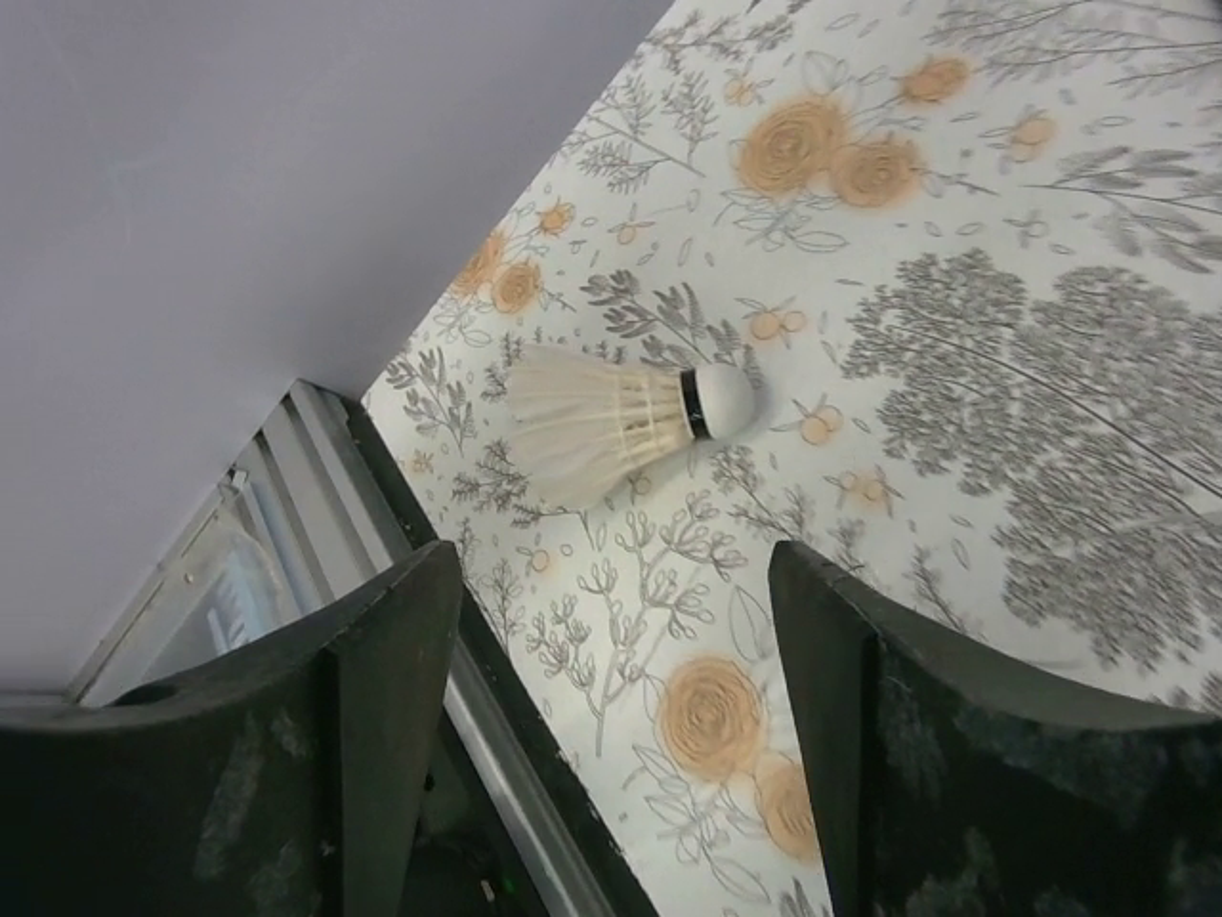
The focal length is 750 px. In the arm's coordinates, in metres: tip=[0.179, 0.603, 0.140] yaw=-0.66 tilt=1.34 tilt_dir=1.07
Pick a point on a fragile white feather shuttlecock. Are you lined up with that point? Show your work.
Fragile white feather shuttlecock: pixel (611, 421)
Spot straight below the gripper: (820, 649)
Error right in the image: about -0.049 m
Error up in the image: about 0.076 m
Image right, in the arm's axes = (cos(yaw), sin(yaw)) = (cos(-0.66), sin(-0.66)) = (0.790, -0.613)
Image up, in the arm's axes = (-sin(yaw), cos(yaw)) = (0.613, 0.790)
Move = error right * image right + error up * image up = -0.049 * (0.790, -0.613) + 0.076 * (0.613, 0.790) = (0.008, 0.090) m
Target = tip + move = (0.179, 0.603) + (0.008, 0.090) = (0.187, 0.693) m
Distance to move = sqrt(0.008^2 + 0.090^2) = 0.090 m
Lined up (within 0.02 m)? 0.090 >= 0.02, so no
